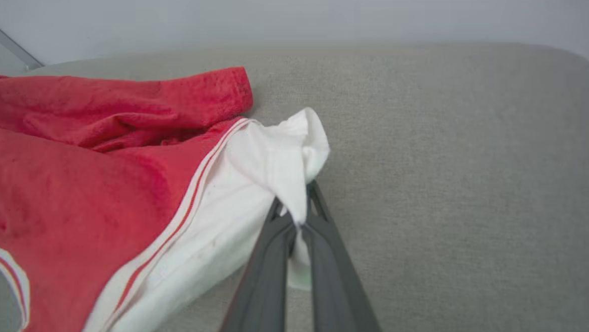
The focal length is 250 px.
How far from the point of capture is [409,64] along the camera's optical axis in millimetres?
316

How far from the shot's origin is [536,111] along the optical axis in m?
0.253

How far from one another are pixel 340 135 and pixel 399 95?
9.0cm

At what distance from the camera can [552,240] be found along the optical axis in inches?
7.48

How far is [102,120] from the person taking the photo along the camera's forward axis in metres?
0.280

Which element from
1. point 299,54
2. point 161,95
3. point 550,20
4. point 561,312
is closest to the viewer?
point 561,312

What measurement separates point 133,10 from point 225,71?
0.475 m

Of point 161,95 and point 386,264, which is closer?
point 386,264

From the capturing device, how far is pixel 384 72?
1.021ft

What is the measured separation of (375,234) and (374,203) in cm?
2.8

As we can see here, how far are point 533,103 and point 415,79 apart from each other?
127 millimetres

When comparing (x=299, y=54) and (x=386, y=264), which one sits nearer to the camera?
(x=386, y=264)

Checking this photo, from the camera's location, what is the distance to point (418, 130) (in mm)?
257

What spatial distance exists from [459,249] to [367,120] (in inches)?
5.94

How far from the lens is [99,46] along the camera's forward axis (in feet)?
2.222

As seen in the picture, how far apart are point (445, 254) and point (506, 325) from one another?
62 millimetres

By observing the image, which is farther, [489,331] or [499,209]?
[499,209]

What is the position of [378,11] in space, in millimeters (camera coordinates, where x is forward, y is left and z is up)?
(471, -163, 299)

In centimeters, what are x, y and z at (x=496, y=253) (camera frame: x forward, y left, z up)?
(19.1, -16.3, -7.1)

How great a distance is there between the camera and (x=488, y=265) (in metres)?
0.188

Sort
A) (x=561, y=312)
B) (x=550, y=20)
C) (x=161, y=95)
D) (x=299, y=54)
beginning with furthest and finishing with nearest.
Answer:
(x=550, y=20) → (x=299, y=54) → (x=161, y=95) → (x=561, y=312)

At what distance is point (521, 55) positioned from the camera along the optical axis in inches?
12.13

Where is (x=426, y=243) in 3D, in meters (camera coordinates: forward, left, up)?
(0.201, -0.110, -0.064)
